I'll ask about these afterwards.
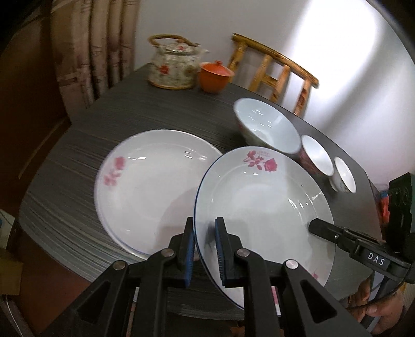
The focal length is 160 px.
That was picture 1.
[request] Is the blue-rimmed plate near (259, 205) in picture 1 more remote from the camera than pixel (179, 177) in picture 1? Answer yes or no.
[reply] no
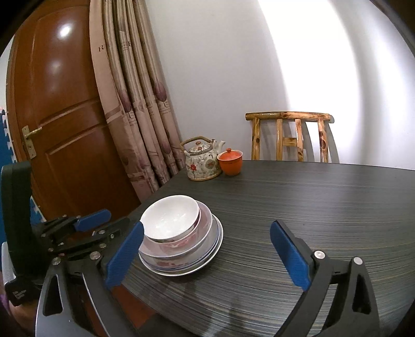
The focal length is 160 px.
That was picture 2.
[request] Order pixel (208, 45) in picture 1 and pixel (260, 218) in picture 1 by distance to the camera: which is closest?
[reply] pixel (260, 218) in picture 1
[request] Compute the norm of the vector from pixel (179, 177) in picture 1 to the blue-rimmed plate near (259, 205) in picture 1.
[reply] 0.114 m
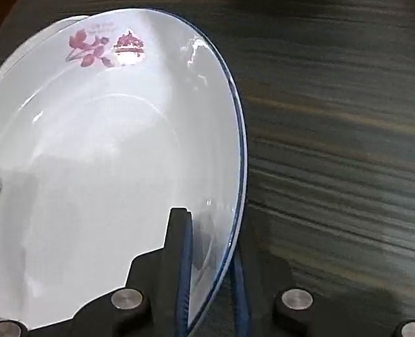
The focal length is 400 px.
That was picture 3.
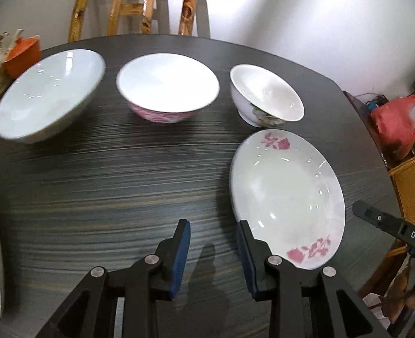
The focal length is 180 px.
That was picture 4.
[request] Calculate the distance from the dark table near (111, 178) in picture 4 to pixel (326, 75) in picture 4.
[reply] 0.955 m
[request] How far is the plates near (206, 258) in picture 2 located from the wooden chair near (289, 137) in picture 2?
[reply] 0.655 m
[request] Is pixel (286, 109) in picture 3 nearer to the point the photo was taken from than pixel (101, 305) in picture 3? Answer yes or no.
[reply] no
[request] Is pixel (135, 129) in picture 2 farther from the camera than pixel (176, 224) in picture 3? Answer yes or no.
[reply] yes
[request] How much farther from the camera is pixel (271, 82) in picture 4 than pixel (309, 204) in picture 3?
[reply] 0.051 m
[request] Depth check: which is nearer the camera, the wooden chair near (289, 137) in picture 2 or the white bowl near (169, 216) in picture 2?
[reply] the white bowl
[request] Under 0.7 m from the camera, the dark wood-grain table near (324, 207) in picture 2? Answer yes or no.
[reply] yes
